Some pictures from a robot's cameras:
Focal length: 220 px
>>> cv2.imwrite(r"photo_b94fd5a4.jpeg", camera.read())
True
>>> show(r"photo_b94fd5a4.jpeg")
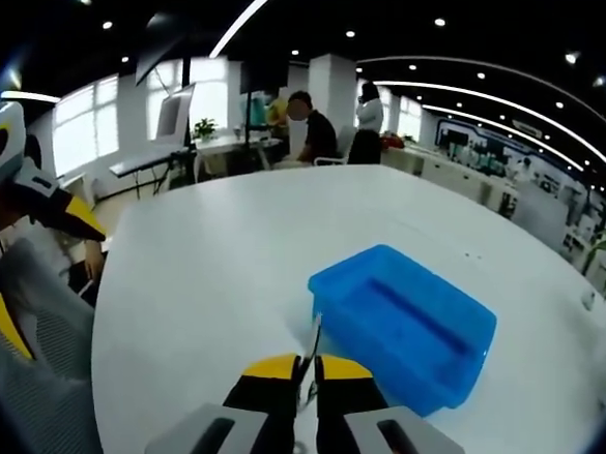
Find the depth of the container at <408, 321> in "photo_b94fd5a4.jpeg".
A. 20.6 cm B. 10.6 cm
A. 20.6 cm
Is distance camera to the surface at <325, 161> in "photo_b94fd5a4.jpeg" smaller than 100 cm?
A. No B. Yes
A. No
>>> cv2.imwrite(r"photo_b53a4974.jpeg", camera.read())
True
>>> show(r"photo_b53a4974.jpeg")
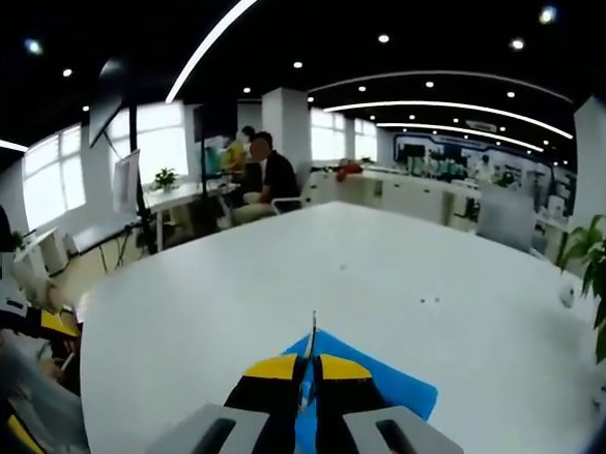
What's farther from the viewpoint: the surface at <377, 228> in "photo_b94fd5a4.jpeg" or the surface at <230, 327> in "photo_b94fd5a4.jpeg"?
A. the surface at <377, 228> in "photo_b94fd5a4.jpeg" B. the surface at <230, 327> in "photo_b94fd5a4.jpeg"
A. the surface at <377, 228> in "photo_b94fd5a4.jpeg"
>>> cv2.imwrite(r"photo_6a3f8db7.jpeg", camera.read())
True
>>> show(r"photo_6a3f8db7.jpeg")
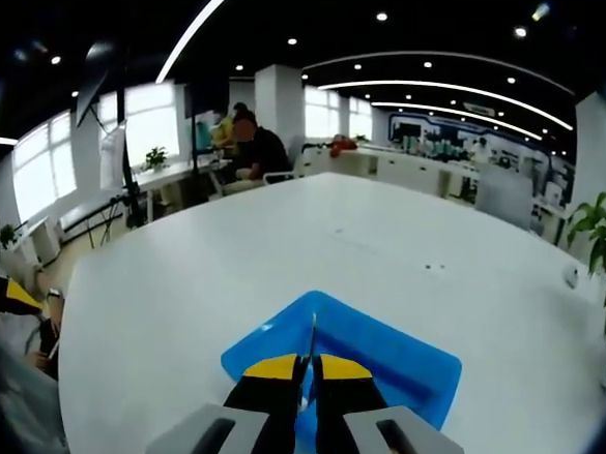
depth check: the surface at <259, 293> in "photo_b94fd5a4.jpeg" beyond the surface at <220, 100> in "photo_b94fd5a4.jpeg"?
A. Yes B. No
B. No
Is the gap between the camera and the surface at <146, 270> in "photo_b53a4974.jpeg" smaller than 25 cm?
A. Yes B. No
B. No
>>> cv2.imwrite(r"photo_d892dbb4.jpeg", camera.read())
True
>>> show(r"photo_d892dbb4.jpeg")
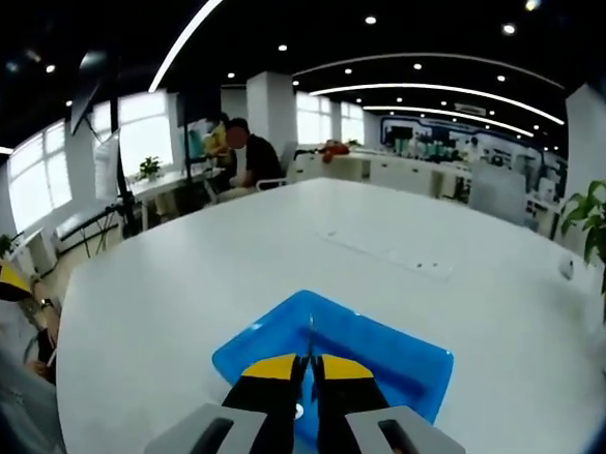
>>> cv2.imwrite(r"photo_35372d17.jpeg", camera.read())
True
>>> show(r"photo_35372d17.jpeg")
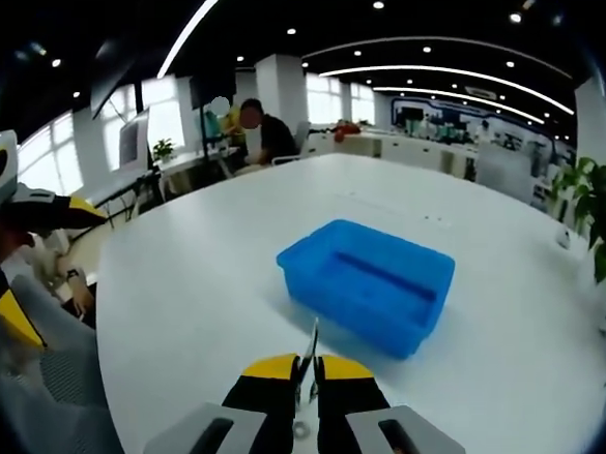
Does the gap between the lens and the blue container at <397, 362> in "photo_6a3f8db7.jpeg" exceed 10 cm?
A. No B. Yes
B. Yes
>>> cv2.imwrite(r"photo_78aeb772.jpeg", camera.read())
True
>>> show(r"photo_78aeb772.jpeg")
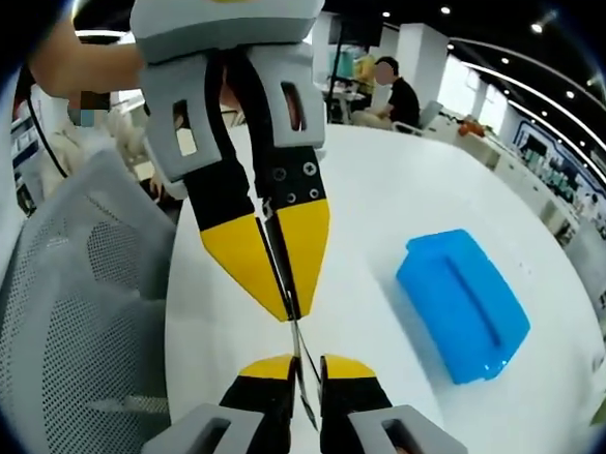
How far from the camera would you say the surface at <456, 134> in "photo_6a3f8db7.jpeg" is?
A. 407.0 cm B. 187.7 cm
A. 407.0 cm
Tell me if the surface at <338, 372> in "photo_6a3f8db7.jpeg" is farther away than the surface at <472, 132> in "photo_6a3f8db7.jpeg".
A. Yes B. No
B. No
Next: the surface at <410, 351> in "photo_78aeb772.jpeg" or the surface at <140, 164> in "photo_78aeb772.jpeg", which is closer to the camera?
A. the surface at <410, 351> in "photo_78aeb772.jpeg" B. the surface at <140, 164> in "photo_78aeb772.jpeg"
A. the surface at <410, 351> in "photo_78aeb772.jpeg"
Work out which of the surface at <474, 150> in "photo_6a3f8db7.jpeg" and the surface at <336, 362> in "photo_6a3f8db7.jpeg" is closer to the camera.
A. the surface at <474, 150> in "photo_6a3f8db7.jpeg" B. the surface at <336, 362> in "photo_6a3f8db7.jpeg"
B. the surface at <336, 362> in "photo_6a3f8db7.jpeg"
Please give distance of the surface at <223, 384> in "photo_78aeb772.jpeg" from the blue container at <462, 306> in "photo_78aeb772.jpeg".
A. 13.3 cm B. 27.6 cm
B. 27.6 cm
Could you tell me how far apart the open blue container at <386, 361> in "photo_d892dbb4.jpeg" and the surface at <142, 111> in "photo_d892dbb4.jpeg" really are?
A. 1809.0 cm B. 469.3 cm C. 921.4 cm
B. 469.3 cm
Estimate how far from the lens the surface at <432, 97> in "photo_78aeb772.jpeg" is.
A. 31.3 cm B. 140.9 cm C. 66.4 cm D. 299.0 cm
D. 299.0 cm
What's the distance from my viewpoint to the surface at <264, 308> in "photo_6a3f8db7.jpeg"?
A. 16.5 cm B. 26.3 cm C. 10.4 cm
B. 26.3 cm
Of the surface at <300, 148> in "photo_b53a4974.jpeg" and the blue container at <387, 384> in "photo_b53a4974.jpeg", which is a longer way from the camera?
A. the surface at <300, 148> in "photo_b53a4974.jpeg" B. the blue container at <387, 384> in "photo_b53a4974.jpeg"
A. the surface at <300, 148> in "photo_b53a4974.jpeg"
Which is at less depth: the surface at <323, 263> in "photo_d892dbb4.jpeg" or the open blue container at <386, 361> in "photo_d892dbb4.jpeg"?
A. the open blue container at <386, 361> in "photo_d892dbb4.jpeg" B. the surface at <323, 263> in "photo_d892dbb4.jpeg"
A. the open blue container at <386, 361> in "photo_d892dbb4.jpeg"
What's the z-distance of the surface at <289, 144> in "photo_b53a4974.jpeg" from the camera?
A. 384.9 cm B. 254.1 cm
A. 384.9 cm
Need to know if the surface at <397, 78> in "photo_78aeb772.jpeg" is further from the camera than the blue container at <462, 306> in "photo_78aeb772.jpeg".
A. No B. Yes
B. Yes
